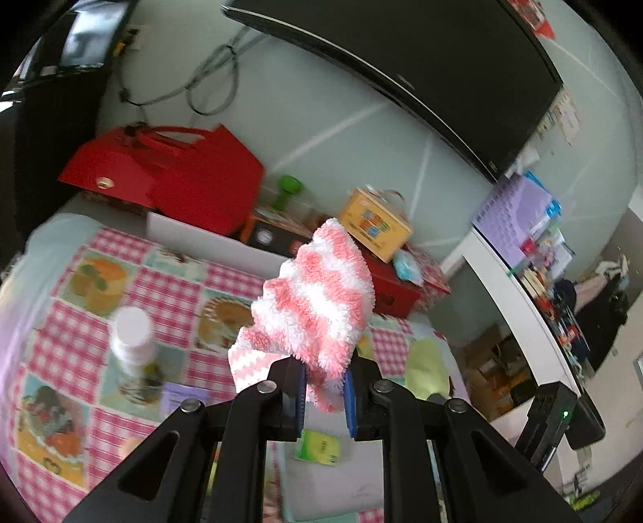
The surface at (162, 324) is how far from the camera? Report lengths in millimetres. Roughly is fine. Number only.
312
What depth does the camera see the pink striped cloth at (318, 305) at? Report lengths in millimetres. Roughly is fine. Number only.
100
Given the surface at (496, 377) and the surface at (194, 141), return the one farther from the camera.
surface at (496, 377)
Camera distance of the surface at (326, 320)? Report lengths in millimetres. Roughly is fine. Number only.
96
Depth of the surface at (183, 274) from the viewer? Report lengths in millimetres. Roughly is fine. Number only.
386
What distance separates the surface at (194, 141) from the surface at (183, 274)? Report lengths in millimetres. Roughly is fine. Number only.
305
Please report the distance between the lens and the surface at (415, 93). Report lengths in millimetres. Roughly is fine. Number only.
416
